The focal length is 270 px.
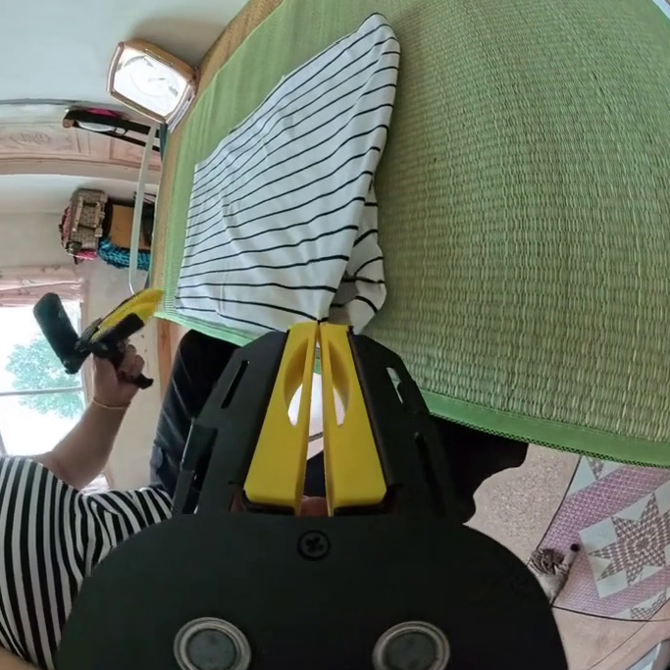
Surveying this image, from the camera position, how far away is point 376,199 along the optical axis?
0.745 feet

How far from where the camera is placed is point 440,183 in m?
0.185

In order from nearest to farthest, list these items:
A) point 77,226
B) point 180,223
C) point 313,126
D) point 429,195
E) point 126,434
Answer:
1. point 429,195
2. point 313,126
3. point 180,223
4. point 77,226
5. point 126,434

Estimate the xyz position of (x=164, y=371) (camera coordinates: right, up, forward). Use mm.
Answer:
(-2074, -446, 2923)

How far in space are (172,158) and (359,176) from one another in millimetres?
1100

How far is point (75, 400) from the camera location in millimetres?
2301

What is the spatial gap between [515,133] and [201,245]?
1.833 ft

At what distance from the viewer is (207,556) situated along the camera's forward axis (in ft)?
0.128

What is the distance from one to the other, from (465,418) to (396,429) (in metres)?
0.127

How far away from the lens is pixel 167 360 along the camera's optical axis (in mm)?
2932

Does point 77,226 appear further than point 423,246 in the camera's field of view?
Yes

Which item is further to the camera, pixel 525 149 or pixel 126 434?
pixel 126 434

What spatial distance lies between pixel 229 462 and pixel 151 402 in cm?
367.6

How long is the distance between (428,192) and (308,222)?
130 millimetres

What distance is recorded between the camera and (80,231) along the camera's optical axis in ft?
5.091

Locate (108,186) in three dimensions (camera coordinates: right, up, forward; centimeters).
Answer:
(-186.5, 125.4, 159.4)

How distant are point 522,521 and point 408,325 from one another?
0.880 metres

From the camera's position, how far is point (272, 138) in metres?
0.327

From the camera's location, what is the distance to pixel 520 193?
5.70 inches

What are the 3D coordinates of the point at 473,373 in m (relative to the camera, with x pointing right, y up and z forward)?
(0.095, -0.026, 0.174)

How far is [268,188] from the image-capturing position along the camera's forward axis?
1.104 feet

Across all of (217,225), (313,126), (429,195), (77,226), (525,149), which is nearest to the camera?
(525,149)

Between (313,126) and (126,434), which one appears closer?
(313,126)
